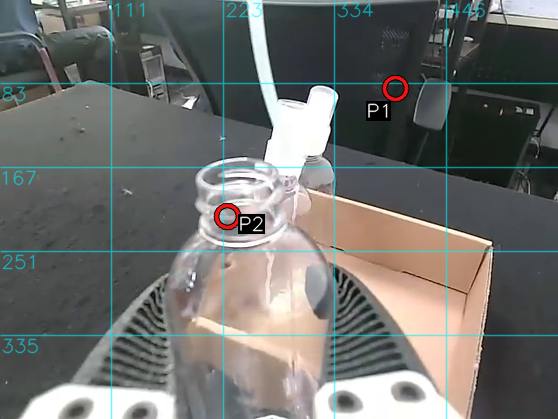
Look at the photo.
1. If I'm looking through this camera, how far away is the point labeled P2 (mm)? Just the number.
99
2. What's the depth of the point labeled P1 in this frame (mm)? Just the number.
642
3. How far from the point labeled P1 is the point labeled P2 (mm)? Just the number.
614
